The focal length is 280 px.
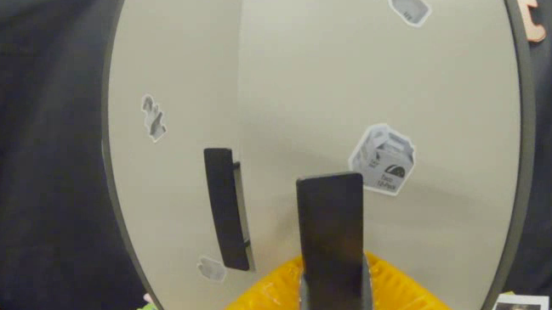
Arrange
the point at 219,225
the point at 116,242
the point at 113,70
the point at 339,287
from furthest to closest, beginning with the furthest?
1. the point at 116,242
2. the point at 113,70
3. the point at 219,225
4. the point at 339,287

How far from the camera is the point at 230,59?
0.274 m

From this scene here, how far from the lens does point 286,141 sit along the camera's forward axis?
17.7cm

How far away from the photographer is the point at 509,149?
179 mm

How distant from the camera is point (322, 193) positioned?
0.127 m

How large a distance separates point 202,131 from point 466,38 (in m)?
0.282

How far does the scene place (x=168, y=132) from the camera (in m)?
0.309

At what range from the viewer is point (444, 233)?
19.2 centimetres

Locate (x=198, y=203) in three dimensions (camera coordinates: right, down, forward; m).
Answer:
(-0.094, 0.064, 0.312)

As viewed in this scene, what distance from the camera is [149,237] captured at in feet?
1.162

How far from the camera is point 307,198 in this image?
0.127 meters

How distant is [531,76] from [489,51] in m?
0.062

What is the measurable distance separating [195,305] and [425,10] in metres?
0.518

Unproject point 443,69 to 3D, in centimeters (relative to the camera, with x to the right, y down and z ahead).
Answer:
(12.7, -7.8, 17.3)

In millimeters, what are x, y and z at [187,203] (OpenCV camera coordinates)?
(-110, 66, 317)

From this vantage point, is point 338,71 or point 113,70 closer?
point 338,71

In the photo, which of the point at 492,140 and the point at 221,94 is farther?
the point at 221,94

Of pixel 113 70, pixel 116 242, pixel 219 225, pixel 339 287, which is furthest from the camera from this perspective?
pixel 116 242

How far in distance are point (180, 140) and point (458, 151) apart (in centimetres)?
28.6

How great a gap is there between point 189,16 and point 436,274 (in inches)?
16.51

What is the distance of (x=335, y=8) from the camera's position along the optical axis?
16.4 cm

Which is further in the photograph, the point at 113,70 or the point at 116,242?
the point at 116,242

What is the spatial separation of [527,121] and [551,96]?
29.73 inches
